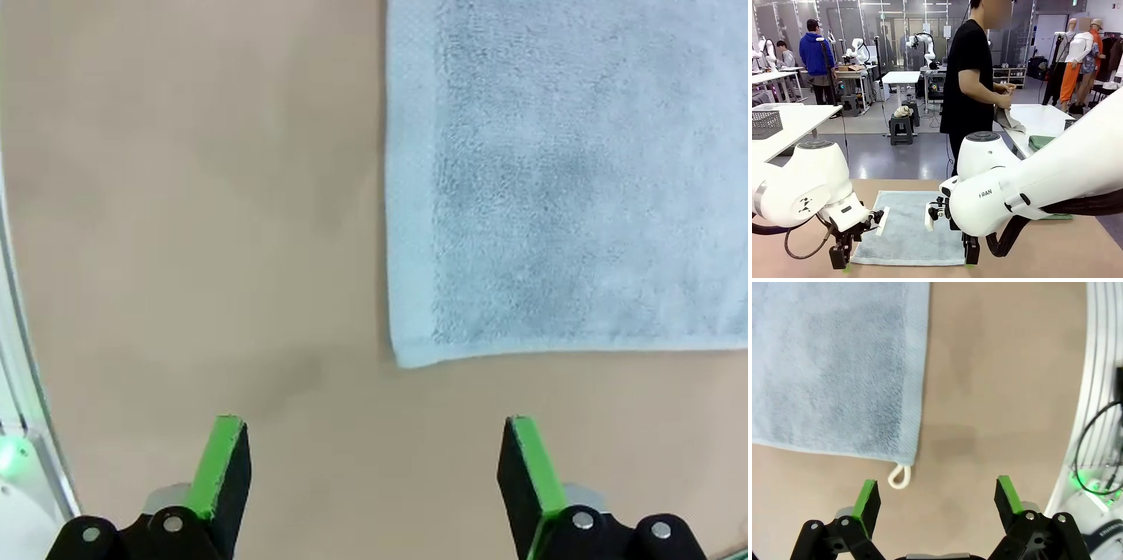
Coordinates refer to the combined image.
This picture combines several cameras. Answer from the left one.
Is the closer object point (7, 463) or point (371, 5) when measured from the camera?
point (371, 5)

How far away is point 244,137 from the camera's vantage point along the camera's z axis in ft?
0.605

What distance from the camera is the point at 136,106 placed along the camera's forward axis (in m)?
0.176

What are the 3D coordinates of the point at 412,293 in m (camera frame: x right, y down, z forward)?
(0.015, 0.005, 0.210)

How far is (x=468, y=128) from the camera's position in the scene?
19.0 cm

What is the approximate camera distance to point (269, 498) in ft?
0.796

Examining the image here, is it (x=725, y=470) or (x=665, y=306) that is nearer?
(x=665, y=306)

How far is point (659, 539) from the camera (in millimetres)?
85

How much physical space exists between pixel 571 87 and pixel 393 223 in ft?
0.291

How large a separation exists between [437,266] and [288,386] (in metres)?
0.081

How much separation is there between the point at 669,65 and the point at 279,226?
17.4 cm

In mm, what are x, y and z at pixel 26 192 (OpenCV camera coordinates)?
(-141, -38, 181)

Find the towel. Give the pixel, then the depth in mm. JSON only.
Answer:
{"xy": [604, 146], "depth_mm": 195}

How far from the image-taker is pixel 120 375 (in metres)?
0.213

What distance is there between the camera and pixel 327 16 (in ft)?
0.564

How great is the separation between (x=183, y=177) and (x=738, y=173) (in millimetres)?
241

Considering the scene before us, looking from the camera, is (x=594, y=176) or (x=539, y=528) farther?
(x=594, y=176)

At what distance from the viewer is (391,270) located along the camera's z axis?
0.677ft
